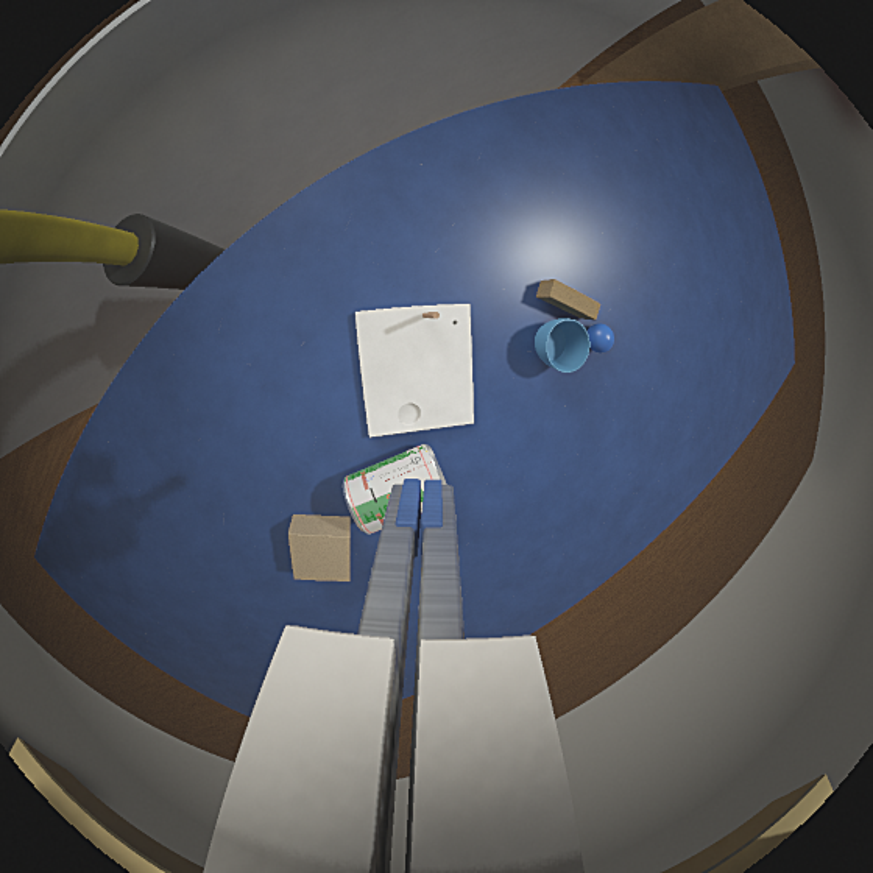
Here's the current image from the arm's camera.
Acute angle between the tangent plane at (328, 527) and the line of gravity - 1°
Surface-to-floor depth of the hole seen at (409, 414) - 0.6 centimetres
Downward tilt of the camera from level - 66°
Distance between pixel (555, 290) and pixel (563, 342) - 7.8 centimetres
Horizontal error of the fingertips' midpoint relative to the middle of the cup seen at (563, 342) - 22.1 centimetres
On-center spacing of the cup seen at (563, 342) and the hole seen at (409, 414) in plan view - 20.3 centimetres
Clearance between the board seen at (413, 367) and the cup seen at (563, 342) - 8.1 centimetres
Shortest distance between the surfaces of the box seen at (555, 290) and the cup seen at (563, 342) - 1.6 centimetres
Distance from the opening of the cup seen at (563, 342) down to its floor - 4.1 centimetres
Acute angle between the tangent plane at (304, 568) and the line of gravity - 90°
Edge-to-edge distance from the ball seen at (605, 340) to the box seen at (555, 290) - 1.1 centimetres
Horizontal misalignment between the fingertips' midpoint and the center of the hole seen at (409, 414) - 6.6 centimetres
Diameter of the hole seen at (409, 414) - 2.7 centimetres
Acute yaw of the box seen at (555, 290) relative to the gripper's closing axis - 16°
